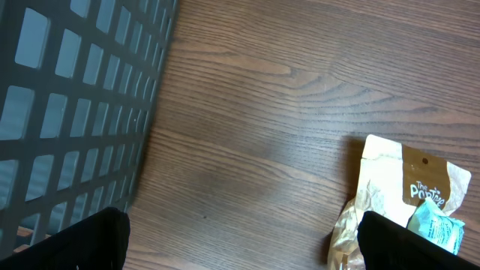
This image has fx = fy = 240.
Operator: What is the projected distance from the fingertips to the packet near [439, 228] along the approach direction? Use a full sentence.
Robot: Measured along the approach axis, the fingertips are short of the packet near [439, 228] by 10.2 centimeters.
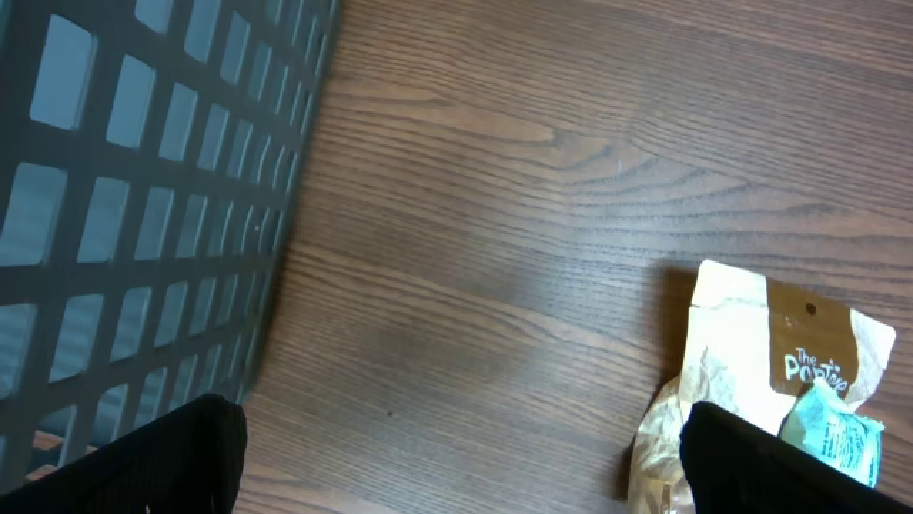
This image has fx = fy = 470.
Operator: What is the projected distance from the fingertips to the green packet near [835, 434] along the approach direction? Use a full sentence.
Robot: Measured along the approach axis, the fingertips are short of the green packet near [835, 434] by 10.1 centimeters.
